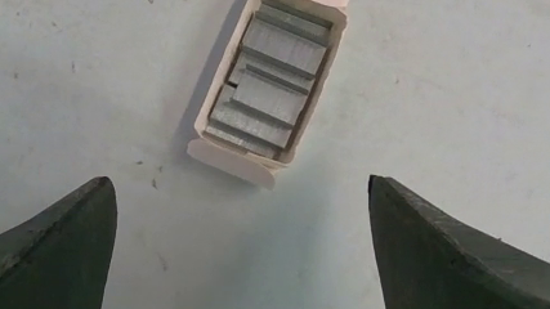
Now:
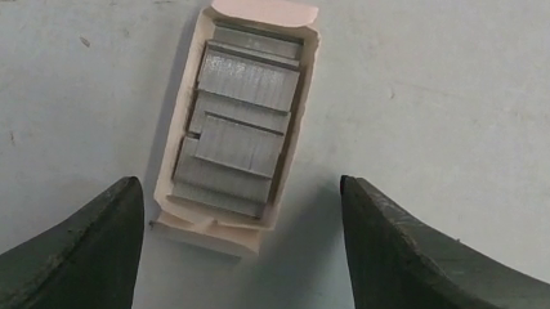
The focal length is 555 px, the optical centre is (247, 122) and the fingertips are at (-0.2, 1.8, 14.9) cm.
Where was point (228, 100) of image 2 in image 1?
[266, 59]
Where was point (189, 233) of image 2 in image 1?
[218, 161]
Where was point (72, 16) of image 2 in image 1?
out of view
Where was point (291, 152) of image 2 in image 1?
[311, 109]
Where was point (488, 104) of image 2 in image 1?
[473, 100]
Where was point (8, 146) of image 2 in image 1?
[68, 72]
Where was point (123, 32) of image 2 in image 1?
out of view
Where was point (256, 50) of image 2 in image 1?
[294, 25]
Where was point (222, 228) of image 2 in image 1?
[245, 160]
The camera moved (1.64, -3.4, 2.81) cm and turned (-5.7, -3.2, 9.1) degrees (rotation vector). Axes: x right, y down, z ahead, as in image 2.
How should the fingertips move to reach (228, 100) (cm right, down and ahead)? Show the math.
Match in image 1: (266, 59)
Lens distortion: small
With the camera's turn undone = (266, 59) rotated by (5.7, 3.2, -9.1) degrees = (283, -3)
Disparity in y = -3 - 100 = -103 px
Pixels from centre = -3 - 122 = -125 px
Depth = (focal length × move down - pixels from centre × move ahead) / disparity = (555 × (-3.4) - (-125) × 2.81) / (-103) = (-1887 - (-351.25)) / (-103) = -1535.75 / (-103) = 14.9 cm
Right of the camera = (x - centre x) × depth / focal length = (228 - 247) × 14.9 / 555 = -0.5 cm
Down from the camera = (y - centre y) × depth / focal length = (100 - 122) × 14.9 / 555 = -0.6 cm
Offset = (right, down, depth) - fingertips = (-0.5, -0.6, 14.9) - (-0.2, 1.8, 14.9) = (-0.3, -2.4, 0.0) cm
Between the fingers? no
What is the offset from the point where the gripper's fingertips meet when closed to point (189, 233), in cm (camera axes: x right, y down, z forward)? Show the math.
Match in image 1: (218, 161)
Lens distortion: small
With the camera's turn undone = (218, 161) rotated by (5.7, 3.2, -9.1) degrees = (251, 108)
Disparity in y = 108 - 233 = -125 px
Pixels from centre = 108 - 122 = -14 px
Depth = (focal length × move down - pixels from centre × move ahead) / disparity = (555 × (-3.4) - (-14) × 2.81) / (-125) = (-1887 - (-39.34)) / (-125) = -1847.66 / (-125) = 14.8 cm
Right of the camera = (x - centre x) × depth / focal length = (189 - 247) × 14.8 / 555 = -1.5 cm
Down from the camera = (y - centre y) × depth / focal length = (233 - 122) × 14.8 / 555 = 3.0 cm
Offset = (right, down, depth) - fingertips = (-1.5, 3.0, 14.8) - (-0.2, 1.8, 14.9) = (-1.3, 1.2, -0.1) cm
Between the fingers? yes
